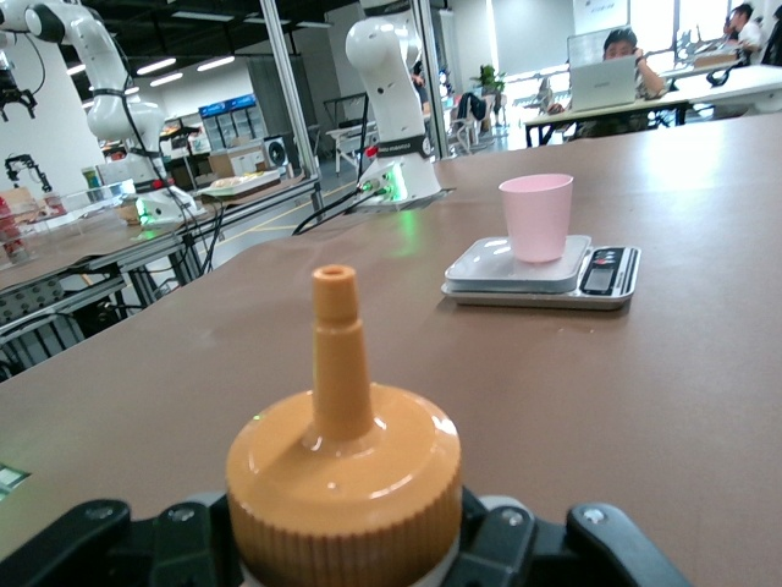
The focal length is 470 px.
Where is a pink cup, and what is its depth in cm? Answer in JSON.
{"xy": [535, 201], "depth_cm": 48.0}
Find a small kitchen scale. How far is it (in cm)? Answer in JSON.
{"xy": [593, 278], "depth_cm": 49.7}
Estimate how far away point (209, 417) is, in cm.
42.2
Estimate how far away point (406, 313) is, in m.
0.551
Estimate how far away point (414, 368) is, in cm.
43.5
